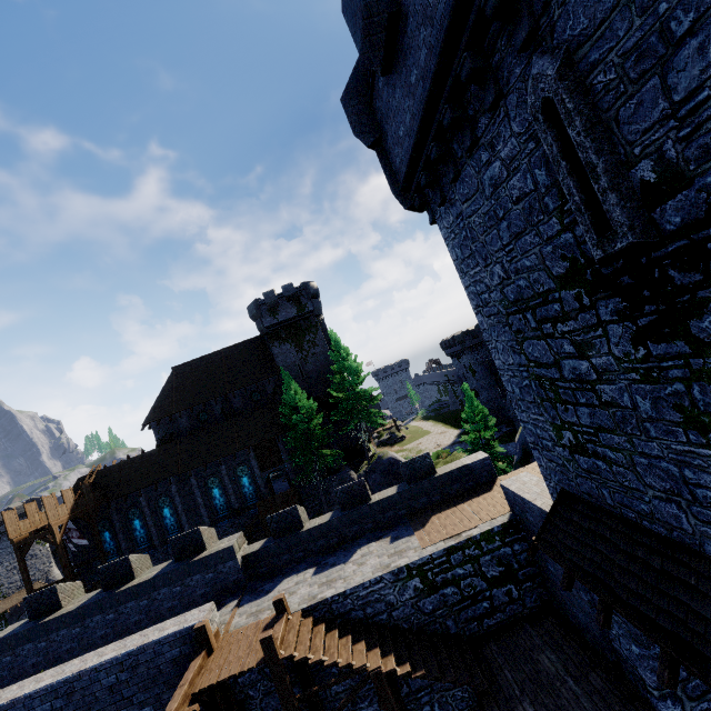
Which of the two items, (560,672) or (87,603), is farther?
(87,603)

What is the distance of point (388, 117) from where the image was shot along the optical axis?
29.3ft

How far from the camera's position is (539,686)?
29.1 feet

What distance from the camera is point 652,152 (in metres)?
3.70

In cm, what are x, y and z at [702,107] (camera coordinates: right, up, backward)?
(309, 221, -317)

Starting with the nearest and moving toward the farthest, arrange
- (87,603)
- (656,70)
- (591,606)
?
(656,70), (591,606), (87,603)

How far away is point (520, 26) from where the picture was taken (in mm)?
4551

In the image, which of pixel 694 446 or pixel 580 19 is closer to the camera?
pixel 580 19

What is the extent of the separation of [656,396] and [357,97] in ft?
33.3

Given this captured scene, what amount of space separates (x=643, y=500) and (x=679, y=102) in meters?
5.52

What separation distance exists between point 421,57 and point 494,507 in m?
12.9

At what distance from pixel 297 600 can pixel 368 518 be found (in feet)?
13.5

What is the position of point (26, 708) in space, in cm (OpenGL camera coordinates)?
(-925, -991, -998)

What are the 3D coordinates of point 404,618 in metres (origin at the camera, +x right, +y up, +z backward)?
(1.53, -8.11, -10.97)

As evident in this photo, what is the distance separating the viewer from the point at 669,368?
14.5ft

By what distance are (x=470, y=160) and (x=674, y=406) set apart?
17.6 feet

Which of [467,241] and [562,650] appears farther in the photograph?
[562,650]

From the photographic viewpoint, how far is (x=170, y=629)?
1054cm

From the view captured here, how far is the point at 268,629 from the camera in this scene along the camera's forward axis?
403 inches

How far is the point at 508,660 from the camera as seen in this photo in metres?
9.88

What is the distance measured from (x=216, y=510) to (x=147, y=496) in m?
6.81

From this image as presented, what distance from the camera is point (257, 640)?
32.5 feet

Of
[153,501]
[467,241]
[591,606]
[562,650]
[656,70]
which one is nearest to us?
[656,70]
